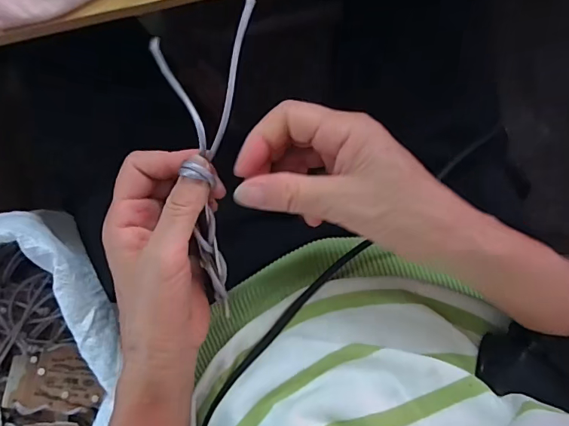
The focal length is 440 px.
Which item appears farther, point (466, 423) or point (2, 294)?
point (2, 294)

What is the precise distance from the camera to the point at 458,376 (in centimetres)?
25.4

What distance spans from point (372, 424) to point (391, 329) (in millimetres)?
55

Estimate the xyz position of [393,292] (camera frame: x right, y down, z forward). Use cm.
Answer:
(7.0, 5.1, 28.3)

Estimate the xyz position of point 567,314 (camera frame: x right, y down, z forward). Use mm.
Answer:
(157, 56, 242)

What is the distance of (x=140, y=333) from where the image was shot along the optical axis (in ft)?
0.813

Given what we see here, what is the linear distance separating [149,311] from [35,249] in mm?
175

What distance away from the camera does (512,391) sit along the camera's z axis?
25.8cm

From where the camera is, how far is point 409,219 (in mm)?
218

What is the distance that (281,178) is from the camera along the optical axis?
0.237m

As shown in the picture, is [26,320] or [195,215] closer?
[195,215]

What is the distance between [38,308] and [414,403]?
1.334ft

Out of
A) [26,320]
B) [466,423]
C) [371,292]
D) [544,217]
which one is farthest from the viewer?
[544,217]

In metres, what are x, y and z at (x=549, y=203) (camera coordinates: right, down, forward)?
(0.461, -0.017, 0.757)

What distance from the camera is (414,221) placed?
21.8 cm

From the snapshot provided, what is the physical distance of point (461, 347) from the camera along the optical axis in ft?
0.899

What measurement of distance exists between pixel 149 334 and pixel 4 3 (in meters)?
0.231

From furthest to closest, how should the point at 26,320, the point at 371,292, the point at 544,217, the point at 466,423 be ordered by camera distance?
1. the point at 544,217
2. the point at 26,320
3. the point at 371,292
4. the point at 466,423

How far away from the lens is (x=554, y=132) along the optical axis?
0.756 m

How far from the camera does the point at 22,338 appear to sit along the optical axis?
470 millimetres

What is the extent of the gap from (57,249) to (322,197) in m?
0.256

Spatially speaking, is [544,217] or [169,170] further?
[544,217]

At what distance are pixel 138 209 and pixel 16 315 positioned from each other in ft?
1.026
